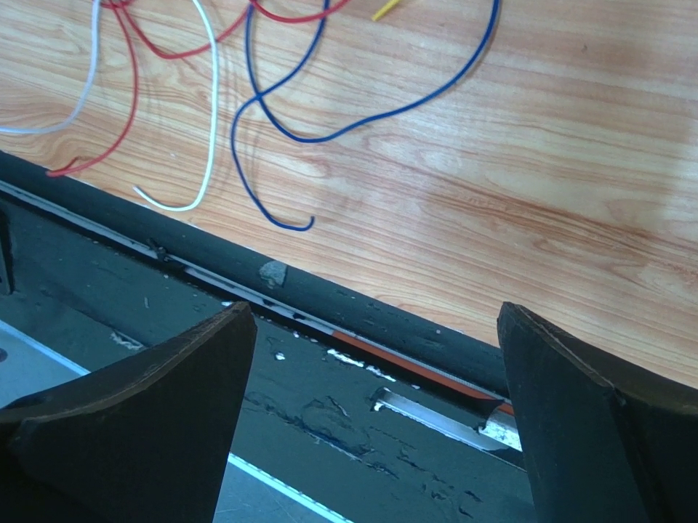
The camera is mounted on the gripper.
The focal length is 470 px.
**distance camera the spot at pixel (x=136, y=48)
Tell me briefly.**
The spot at pixel (x=136, y=48) is at a depth of 24.7cm.

**How far off is the spot at pixel (x=517, y=497) from whoever took this picture? Answer in a sentence.**
The camera sees the spot at pixel (x=517, y=497) at a depth of 22.9cm.

**Taking 16cm as the threshold, is the spot at pixel (x=207, y=191) beyond it from the camera?**
yes

**What's the straight distance from the spot at pixel (x=345, y=410) over to the spot at pixel (x=136, y=48)? Answer in a sentence.**
The segment joining the spot at pixel (x=345, y=410) and the spot at pixel (x=136, y=48) has a length of 22.3cm.

